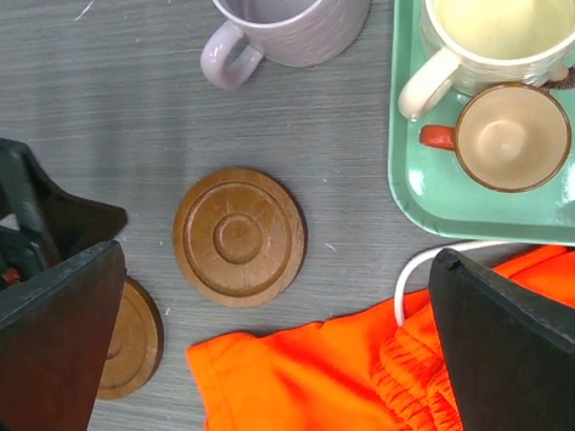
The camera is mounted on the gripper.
If I'm looking through this camera, how far away is the point at column 83, row 142? No need to be exact.

Somewhere near 0.46 m.

What's the range from the camera to the point at column 499, row 244? No need to be exact.

Its depth is about 0.36 m.

What is the distance between the camera and the point at column 94, row 86? No need to be exact.

Roughly 0.45 m.

Is it the case that the point at column 330, row 429 lies farther from the camera than the point at column 128, row 380? True or false?

false

